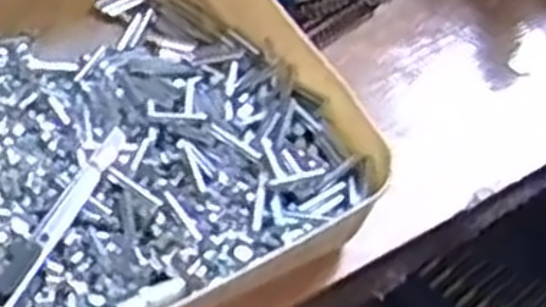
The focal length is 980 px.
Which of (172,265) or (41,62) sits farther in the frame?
(41,62)

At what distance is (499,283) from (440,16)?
266mm

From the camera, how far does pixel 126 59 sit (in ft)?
1.664

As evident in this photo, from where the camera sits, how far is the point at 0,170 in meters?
0.416

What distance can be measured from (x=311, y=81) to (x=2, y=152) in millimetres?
155

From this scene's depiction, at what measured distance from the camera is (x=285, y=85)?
1.609 feet

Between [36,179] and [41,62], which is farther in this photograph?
[41,62]

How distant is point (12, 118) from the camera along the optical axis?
1.465ft

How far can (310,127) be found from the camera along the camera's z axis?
1.544 feet

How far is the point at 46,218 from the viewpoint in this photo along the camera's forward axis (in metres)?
0.397

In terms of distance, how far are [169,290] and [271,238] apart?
0.056 m

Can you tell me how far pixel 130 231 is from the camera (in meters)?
0.409

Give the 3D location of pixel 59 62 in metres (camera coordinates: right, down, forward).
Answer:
(-0.111, -0.047, 0.499)

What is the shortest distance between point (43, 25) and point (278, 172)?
161 millimetres

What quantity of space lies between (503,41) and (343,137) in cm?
18.7

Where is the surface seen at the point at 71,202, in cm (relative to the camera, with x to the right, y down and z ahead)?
(-8.5, 2.1, 40.6)

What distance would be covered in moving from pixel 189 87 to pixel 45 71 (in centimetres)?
7.4

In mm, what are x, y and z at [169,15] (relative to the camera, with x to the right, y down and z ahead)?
(-57, -76, 537)

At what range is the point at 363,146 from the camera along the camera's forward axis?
0.463m

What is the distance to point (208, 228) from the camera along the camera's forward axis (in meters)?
0.419
